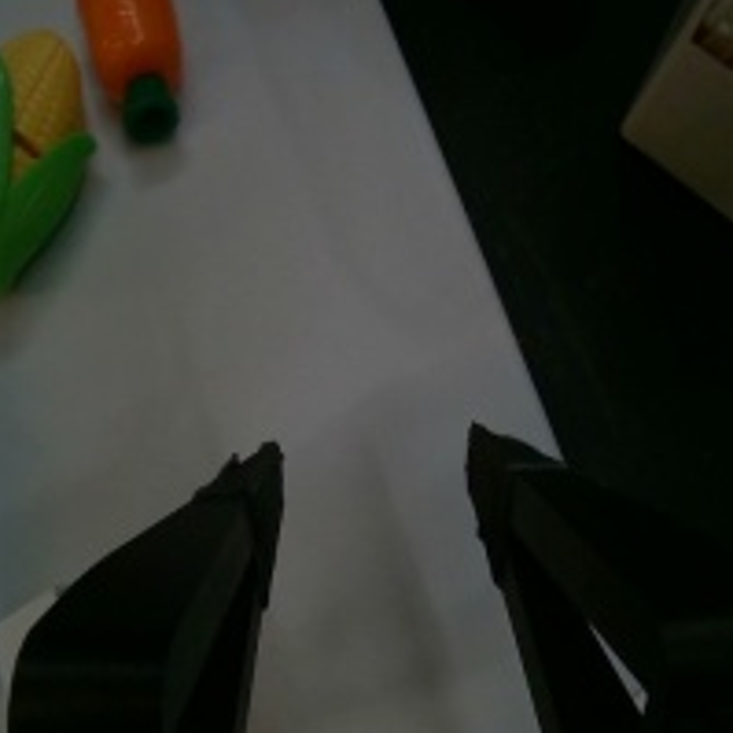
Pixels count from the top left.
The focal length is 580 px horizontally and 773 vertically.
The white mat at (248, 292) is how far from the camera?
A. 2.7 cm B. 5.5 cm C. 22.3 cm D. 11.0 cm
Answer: C
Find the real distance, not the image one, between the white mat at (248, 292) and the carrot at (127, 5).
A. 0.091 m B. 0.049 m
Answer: A
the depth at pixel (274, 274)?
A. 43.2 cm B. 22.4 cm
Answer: B
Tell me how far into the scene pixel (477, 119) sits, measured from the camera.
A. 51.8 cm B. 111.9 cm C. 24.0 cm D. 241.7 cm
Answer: C
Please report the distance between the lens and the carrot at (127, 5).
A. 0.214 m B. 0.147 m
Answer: A
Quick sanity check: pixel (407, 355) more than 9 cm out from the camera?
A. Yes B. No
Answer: A
